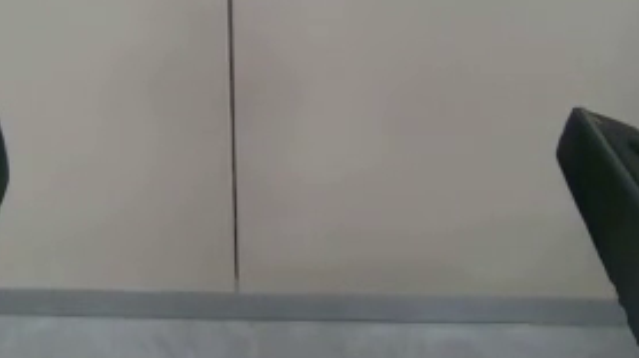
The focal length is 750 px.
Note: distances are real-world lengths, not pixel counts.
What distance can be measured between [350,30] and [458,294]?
35.2 cm

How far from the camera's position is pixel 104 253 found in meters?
0.764

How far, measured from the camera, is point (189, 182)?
70.7 centimetres

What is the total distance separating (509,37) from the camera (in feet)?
2.043

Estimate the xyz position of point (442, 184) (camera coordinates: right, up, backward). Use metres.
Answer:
(0.116, -0.005, -0.727)

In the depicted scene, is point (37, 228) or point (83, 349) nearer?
point (37, 228)

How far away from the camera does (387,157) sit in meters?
0.699

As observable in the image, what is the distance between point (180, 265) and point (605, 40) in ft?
1.483

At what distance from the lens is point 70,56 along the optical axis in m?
0.607

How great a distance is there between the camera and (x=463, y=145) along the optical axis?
69.6 cm

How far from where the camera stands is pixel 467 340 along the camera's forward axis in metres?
0.906

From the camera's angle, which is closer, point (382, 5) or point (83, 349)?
point (382, 5)

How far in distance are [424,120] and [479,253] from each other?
18.7 cm

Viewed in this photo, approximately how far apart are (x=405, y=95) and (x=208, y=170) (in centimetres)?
19.3

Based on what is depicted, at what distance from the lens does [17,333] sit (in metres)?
0.867

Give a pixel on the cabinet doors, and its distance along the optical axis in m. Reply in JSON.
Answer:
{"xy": [244, 3], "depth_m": 0.586}

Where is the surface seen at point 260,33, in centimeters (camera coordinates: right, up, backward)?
(-4.7, 11.9, -60.6)
